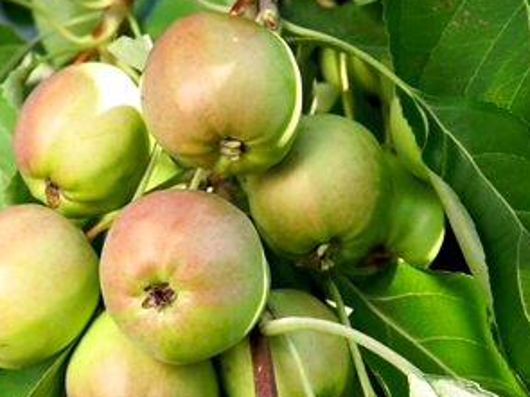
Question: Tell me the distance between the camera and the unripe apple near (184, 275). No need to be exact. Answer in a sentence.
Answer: It's about 46 cm away.

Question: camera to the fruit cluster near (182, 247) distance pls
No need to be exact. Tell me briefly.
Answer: Somewhere near 46 cm.

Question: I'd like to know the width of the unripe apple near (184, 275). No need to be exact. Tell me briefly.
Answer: Best guess: 4 cm.

